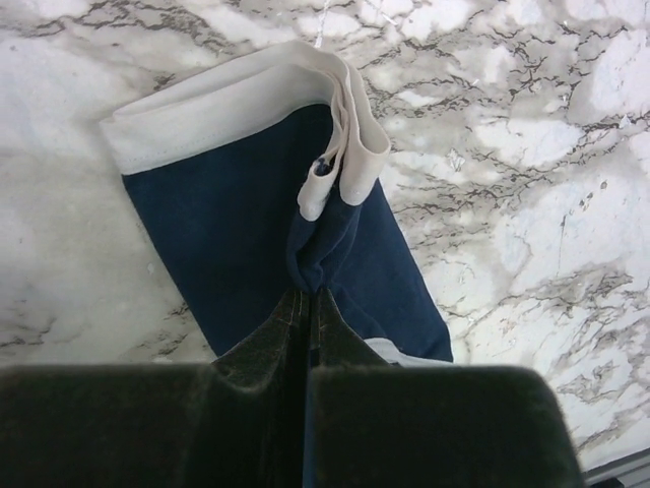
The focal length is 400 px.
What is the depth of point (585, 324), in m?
0.293
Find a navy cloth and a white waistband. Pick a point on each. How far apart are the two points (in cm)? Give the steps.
Navy cloth: at (234, 241), depth ≈ 15.2 cm
White waistband: at (245, 96), depth ≈ 13.5 cm
Offset in the image plane ≈ 5.0 cm
Depth offset = 15.2 - 13.5 = 1.7 cm
Total distance = sqrt(offset in the image plane^2 + depth offset^2) = sqrt(5.0^2 + 1.7^2) = 5.3 cm
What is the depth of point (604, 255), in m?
0.271
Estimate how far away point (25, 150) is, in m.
0.123
